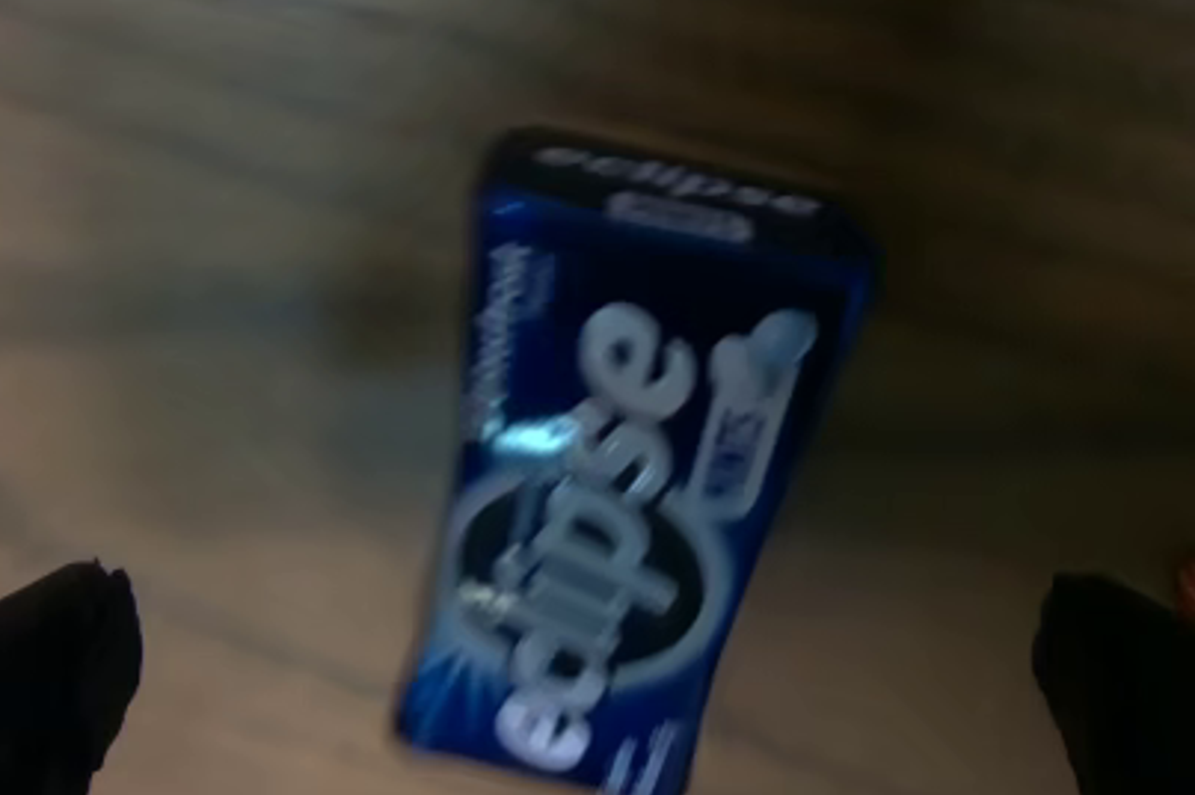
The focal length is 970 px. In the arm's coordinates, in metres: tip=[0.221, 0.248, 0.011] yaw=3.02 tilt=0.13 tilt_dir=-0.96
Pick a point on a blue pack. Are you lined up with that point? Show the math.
Blue pack: pixel (633, 461)
Going straight down, the gripper lands at: (607, 525)
Error right in the picture ≈ 0.003 m
Error up in the picture ≈ 0.008 m
Picture right, in the arm's axes = (cos(yaw), sin(yaw)) = (cos(3.02), sin(3.02)) = (-0.993, 0.121)
Picture up, in the arm's axes = (-sin(yaw), cos(yaw)) = (-0.121, -0.993)
Move = error right × picture right + error up × picture up = 0.003 × (-0.993, 0.121) + 0.008 × (-0.121, -0.993) = (-0.004, -0.008) m
New position = tip + move = (0.221, 0.248) + (-0.004, -0.008) = (0.217, 0.240) m
Distance to move = √((-0.004)² + (-0.008)²) = 0.009 m
Lined up (within 0.02 m)? 0.009 < 0.02, so yes
